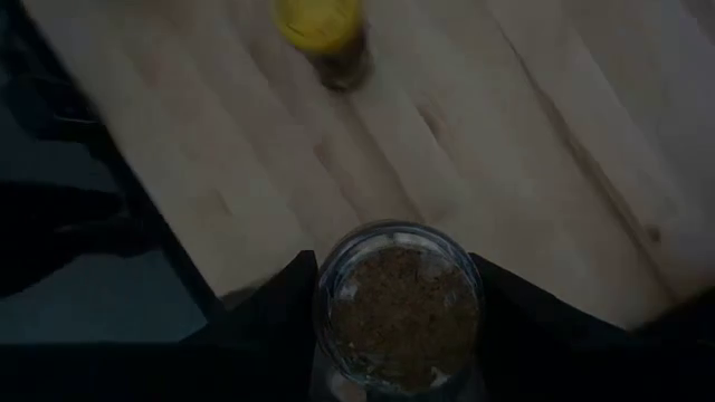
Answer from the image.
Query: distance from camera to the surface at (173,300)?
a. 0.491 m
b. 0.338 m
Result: b
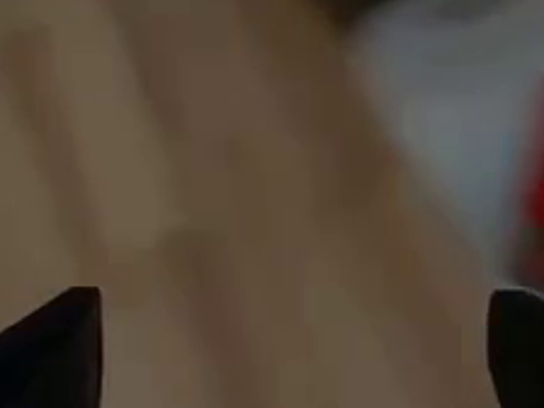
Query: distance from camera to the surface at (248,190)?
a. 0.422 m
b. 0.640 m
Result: a
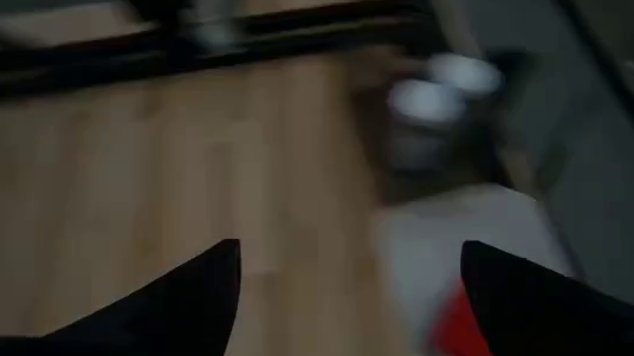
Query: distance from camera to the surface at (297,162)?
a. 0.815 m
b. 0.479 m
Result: b
